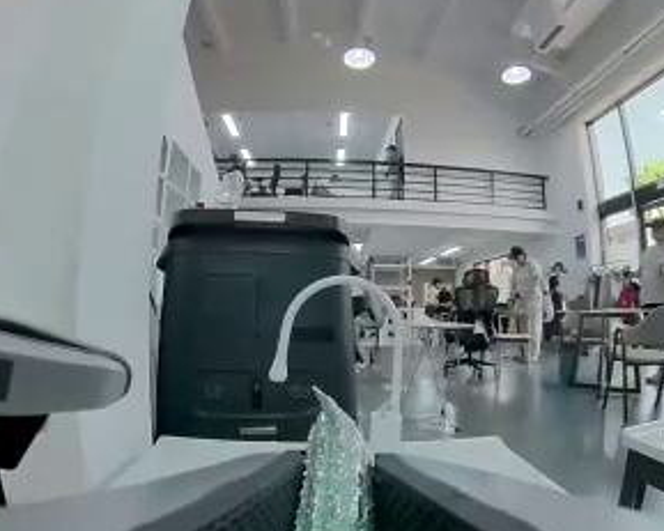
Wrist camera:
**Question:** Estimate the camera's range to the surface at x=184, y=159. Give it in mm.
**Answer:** 2618 mm

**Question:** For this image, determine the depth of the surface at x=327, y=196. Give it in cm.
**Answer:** 626.1 cm

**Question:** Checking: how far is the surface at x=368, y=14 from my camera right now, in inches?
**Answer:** 191.0 in

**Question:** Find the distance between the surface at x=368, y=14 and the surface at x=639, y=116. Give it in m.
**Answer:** 4.683 m

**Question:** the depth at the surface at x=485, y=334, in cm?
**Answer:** 354.8 cm

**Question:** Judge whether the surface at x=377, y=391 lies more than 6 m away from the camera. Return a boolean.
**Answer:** false

